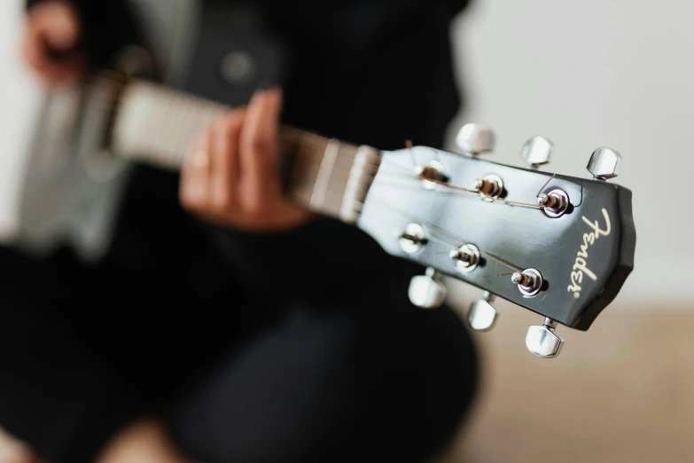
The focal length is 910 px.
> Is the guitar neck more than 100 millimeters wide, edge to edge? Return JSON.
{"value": false}
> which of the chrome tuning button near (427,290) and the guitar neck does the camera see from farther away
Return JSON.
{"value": "guitar neck"}
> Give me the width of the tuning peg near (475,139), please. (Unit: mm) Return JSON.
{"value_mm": 16}
